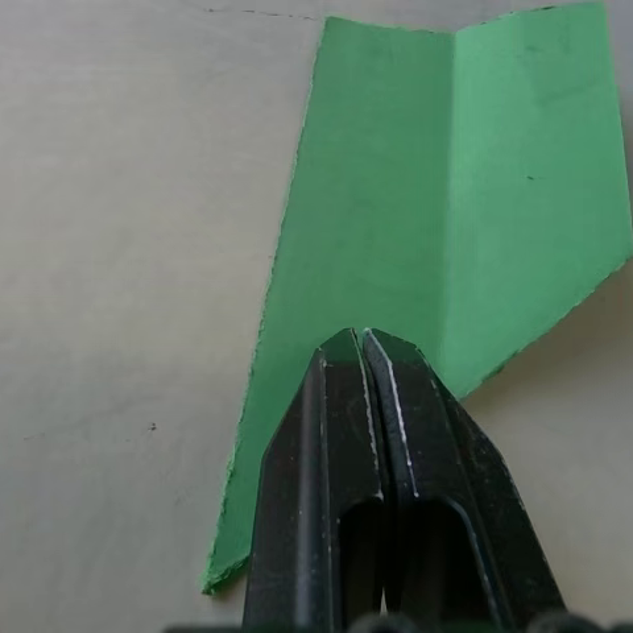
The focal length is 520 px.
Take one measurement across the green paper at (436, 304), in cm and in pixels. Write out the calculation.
Real size: about 5.7 cm
Edges: (273, 269), (547, 329)
Apparent size = sqrt((547 - 273)^2 + (329 - 269)^2) = 280 px
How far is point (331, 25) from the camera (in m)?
0.155
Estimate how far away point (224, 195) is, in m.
0.121
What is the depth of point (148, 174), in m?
0.121
